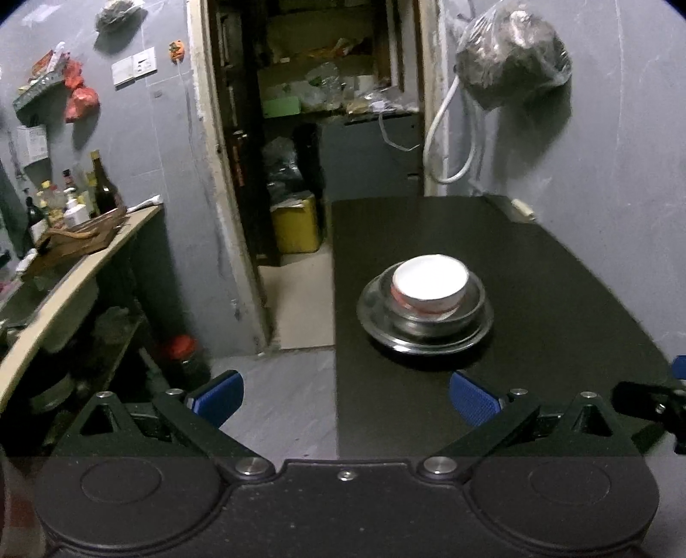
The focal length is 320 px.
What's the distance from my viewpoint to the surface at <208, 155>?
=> It's about 884 mm away.
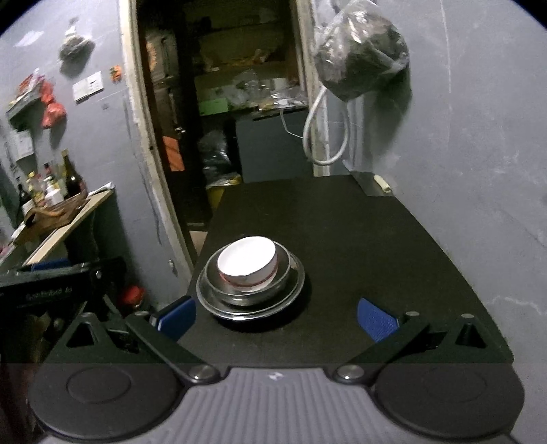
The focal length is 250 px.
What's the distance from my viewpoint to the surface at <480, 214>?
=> It's about 301 mm away.
